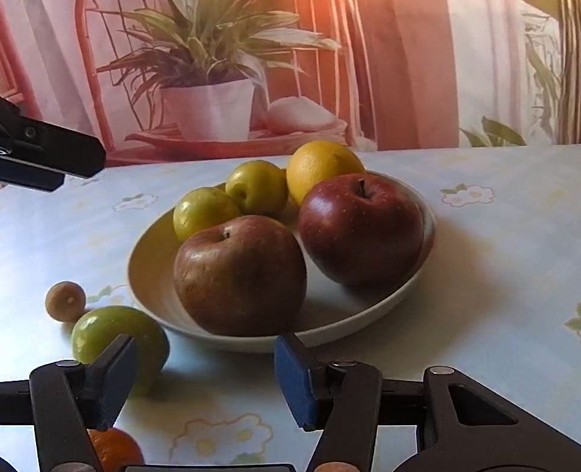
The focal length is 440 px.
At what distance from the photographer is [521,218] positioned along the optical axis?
29.4 cm

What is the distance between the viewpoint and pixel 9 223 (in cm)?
43.8

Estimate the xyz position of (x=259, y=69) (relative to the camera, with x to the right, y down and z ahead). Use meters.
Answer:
(-0.033, -0.206, 0.534)

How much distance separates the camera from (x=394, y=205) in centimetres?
22.3

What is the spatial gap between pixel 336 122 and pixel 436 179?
0.218m

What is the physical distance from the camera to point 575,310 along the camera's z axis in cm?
20.9

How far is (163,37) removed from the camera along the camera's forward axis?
538 mm

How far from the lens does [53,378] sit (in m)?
0.079

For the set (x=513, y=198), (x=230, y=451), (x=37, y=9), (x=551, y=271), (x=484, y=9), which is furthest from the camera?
(x=37, y=9)

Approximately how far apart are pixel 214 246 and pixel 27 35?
0.608 metres

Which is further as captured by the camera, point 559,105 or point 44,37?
point 44,37

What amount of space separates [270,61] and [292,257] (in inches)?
15.13

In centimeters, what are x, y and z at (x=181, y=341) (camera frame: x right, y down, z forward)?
(-5.9, 5.9, 24.0)

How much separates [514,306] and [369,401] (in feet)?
0.585

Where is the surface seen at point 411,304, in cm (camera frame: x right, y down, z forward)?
(6.8, 3.7, 24.1)

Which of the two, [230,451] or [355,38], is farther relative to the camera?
[355,38]

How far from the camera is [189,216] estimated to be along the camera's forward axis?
0.292m

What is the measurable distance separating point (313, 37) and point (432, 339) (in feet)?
1.324

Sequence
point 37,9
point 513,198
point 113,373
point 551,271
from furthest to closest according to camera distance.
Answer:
point 37,9 > point 513,198 > point 551,271 > point 113,373

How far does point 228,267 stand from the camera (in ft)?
0.658

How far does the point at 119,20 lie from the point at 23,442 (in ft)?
1.800

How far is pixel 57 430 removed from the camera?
0.062 meters

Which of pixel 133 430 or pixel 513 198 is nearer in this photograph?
pixel 133 430
